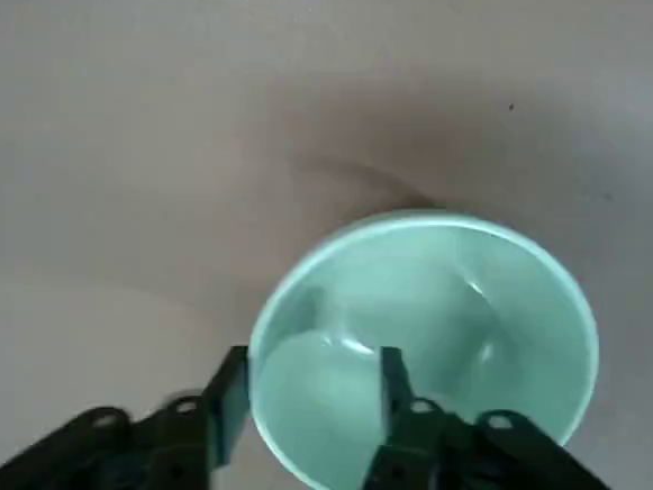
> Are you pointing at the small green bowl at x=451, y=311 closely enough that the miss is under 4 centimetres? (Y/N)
N
